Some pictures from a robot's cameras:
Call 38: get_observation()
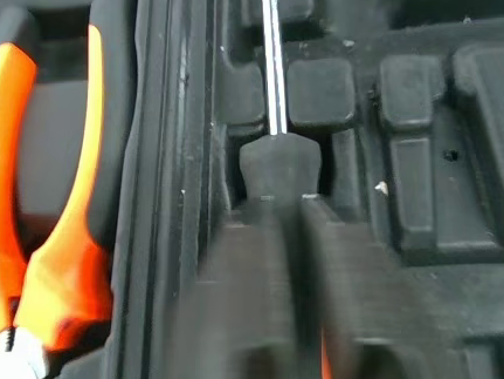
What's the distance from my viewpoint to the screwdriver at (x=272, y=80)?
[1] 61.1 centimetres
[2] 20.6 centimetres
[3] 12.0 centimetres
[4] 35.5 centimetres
3
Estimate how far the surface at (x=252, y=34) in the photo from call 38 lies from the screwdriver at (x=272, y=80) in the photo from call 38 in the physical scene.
2.1 centimetres
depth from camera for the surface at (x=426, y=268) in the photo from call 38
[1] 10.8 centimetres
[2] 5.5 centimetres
1
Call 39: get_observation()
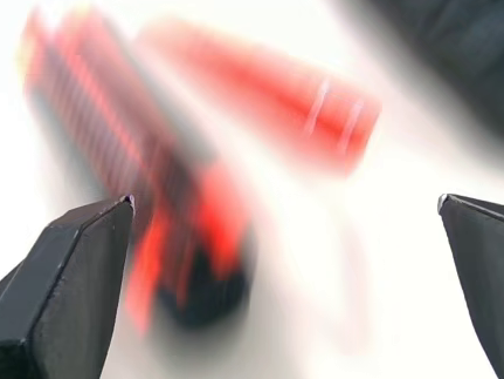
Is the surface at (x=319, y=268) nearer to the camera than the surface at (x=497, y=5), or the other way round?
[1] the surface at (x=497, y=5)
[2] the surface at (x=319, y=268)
2
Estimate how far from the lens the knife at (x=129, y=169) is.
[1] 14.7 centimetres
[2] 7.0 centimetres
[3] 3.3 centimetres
1
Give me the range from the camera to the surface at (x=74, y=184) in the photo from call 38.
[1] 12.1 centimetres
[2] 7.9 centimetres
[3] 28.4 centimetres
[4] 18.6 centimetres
1
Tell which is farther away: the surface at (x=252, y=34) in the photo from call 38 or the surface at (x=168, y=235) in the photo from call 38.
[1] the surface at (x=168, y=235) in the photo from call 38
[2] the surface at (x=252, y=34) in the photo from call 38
2
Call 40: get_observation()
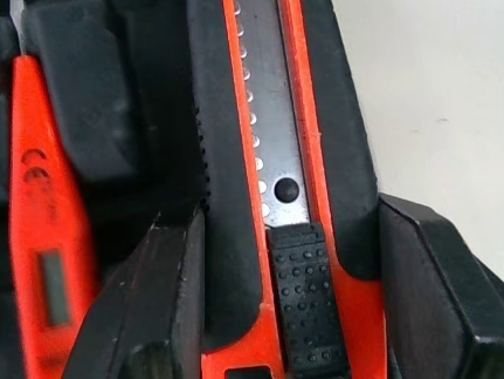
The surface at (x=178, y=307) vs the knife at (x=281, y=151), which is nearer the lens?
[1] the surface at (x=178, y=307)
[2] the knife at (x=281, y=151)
1
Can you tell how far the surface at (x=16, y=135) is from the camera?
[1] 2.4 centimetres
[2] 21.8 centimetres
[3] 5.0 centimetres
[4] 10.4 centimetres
4
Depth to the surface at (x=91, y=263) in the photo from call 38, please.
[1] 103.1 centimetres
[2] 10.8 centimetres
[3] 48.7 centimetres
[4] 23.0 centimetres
2
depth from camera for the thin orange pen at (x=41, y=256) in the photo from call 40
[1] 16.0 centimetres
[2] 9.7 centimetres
2
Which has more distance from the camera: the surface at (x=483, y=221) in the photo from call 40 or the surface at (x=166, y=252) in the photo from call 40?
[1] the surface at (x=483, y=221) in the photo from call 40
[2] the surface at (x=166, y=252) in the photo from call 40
1
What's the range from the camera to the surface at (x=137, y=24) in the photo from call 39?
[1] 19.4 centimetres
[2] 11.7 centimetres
1
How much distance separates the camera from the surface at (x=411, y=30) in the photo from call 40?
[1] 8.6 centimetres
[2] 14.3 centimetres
2
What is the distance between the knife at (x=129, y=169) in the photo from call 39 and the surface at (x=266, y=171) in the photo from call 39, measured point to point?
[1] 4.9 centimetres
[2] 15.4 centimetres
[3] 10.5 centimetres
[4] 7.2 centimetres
1
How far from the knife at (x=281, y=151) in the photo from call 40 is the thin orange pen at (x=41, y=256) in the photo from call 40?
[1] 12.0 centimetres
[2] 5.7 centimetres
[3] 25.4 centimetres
2
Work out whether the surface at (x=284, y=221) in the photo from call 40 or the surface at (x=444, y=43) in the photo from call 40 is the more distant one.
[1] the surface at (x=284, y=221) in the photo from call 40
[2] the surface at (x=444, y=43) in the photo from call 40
2
